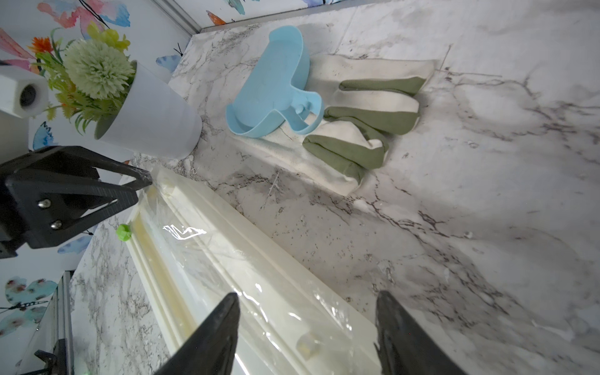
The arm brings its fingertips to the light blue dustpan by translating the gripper 4.2cm to the left, 5.7cm up and 23.9cm forward.
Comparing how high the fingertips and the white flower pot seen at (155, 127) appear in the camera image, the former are lower.
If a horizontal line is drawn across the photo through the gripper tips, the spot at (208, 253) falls above it.
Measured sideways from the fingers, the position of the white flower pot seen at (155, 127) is 22.3cm to the left.
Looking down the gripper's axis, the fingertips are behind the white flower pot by 25.6cm.
